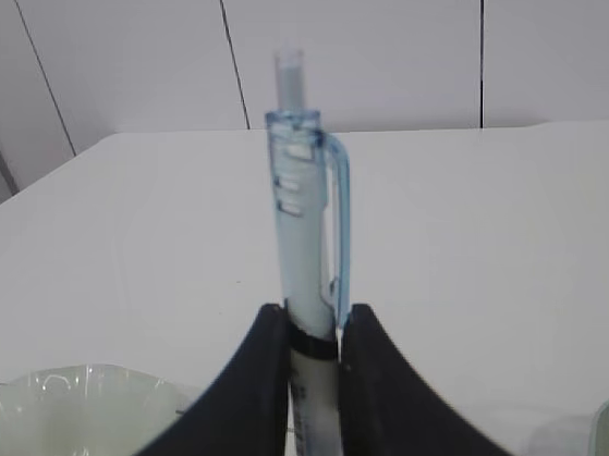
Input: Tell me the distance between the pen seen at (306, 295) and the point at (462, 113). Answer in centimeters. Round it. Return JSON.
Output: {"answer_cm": 76}
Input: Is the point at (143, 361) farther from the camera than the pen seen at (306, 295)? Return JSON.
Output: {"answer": true}
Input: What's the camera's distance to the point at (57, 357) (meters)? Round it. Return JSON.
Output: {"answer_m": 0.51}
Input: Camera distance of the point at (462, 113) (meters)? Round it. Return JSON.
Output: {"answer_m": 0.81}
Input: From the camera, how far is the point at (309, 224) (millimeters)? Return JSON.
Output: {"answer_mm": 107}
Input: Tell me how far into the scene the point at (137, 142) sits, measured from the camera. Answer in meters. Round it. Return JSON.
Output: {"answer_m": 0.99}
